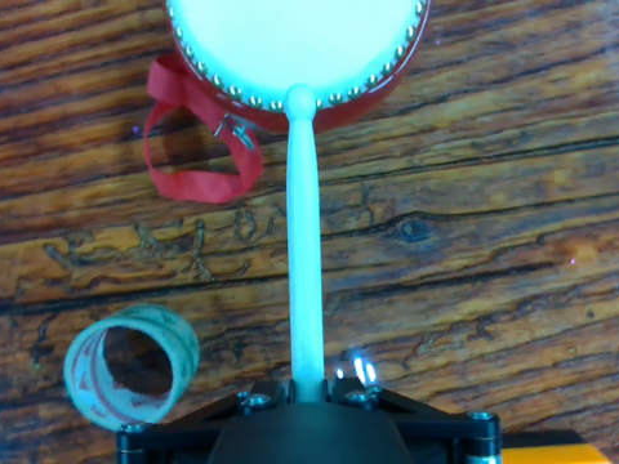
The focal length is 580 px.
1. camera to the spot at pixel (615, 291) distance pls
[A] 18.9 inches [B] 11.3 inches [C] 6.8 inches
A
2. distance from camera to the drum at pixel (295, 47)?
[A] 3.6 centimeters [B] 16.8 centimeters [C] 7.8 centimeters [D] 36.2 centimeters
D
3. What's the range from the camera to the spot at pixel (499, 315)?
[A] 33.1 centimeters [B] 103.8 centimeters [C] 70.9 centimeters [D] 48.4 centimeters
D
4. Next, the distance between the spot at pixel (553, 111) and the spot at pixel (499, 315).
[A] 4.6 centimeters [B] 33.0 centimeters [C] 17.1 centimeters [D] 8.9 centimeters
C
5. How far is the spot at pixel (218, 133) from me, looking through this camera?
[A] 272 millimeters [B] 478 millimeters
B
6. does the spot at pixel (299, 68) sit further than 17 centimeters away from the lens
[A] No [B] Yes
B
